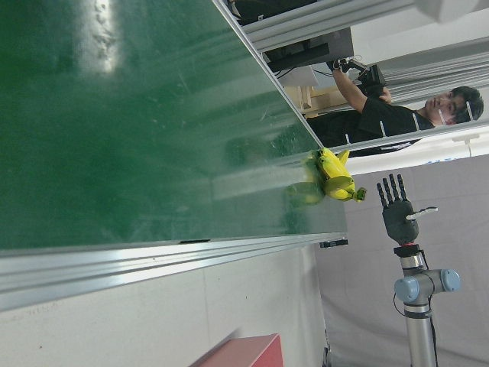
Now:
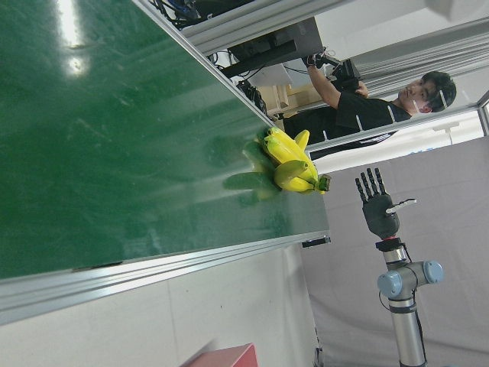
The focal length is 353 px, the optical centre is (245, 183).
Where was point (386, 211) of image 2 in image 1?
[407, 217]
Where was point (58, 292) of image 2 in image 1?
[175, 260]
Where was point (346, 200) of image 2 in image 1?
[364, 204]
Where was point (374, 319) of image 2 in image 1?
[384, 323]
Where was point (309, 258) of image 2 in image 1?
[324, 259]
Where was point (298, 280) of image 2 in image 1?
[312, 279]
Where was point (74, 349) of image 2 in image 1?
[128, 322]
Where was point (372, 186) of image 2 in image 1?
[393, 192]
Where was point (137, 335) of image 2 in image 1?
[178, 315]
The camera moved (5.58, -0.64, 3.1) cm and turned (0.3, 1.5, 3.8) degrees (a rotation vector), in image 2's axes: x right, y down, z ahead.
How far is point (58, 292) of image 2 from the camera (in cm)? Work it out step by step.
Same point in image 1: (175, 260)
Lens distortion: small
Corrected for the turn = (175, 260) rotated by (-0.3, -1.5, -3.8) degrees = (171, 267)
Shift in x = 171 - 58 = 113 px
Pixels from centre = 171 - 245 = -74 px
Depth = (focal length × move right - pixels from centre × move ahead) / shift = (353 × 5.58 - (-74) × 3.1) / 113 = (1969.74 - (-229.4)) / 113 = 2199.14 / 113 = 19.5 cm
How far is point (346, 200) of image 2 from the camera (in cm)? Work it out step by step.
Same point in image 1: (364, 204)
Lens distortion: small
Corrected for the turn = (364, 204) rotated by (-0.3, -1.5, -3.8) degrees = (355, 198)
Shift in x = 355 - 346 = 9 px, too small to triangulate
Depth ≈ 165.1 cm
